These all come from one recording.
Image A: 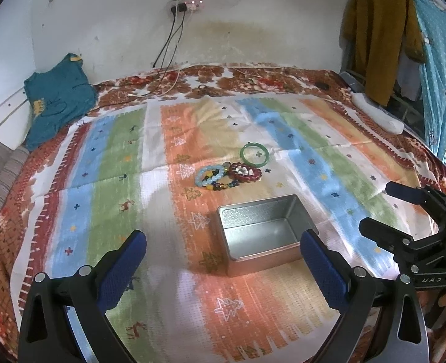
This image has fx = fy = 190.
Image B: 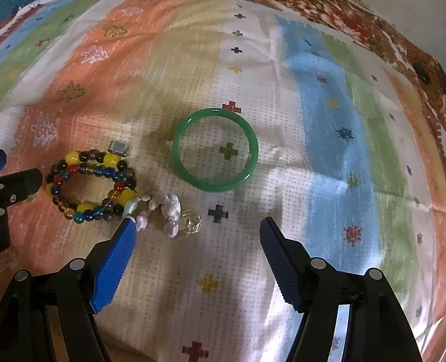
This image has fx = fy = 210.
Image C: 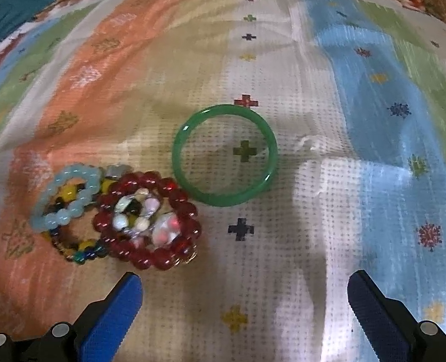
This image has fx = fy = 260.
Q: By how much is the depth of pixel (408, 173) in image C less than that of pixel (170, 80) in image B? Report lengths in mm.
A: 45 mm
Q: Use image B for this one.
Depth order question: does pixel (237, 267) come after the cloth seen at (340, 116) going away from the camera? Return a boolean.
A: False
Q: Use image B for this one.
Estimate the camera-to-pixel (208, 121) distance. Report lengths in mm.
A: About 186 mm
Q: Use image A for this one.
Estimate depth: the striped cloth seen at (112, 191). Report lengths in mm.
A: About 366 mm
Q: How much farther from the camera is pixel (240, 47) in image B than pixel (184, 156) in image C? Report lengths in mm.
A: 74 mm
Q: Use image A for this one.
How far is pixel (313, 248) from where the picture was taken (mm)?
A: About 92 mm
